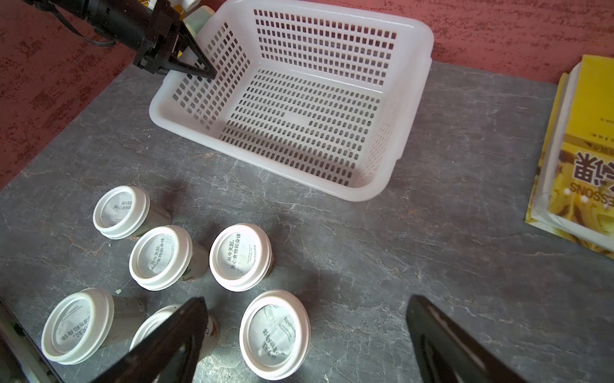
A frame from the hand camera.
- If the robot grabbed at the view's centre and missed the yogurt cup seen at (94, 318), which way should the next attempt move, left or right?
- Left
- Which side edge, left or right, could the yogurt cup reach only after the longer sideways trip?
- Right
